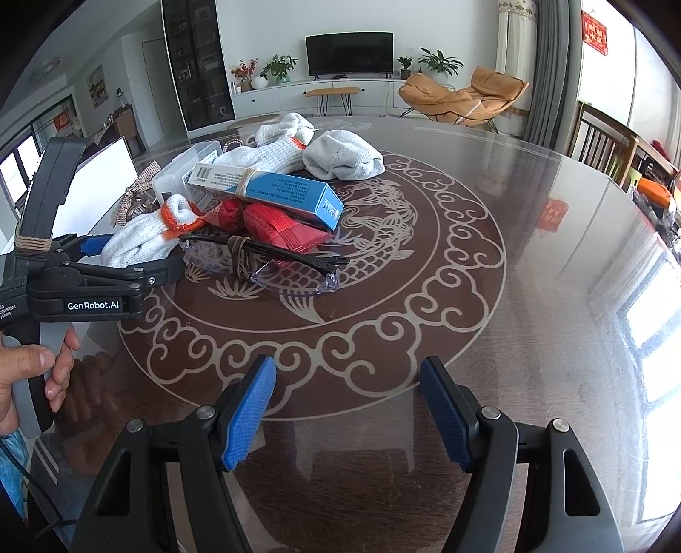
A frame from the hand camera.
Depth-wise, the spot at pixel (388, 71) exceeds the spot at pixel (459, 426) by 186.3 cm.
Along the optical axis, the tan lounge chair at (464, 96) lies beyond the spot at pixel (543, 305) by 96.2 cm.
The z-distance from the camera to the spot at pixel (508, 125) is 179.3 cm.
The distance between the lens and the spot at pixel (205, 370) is 12.8 cm.
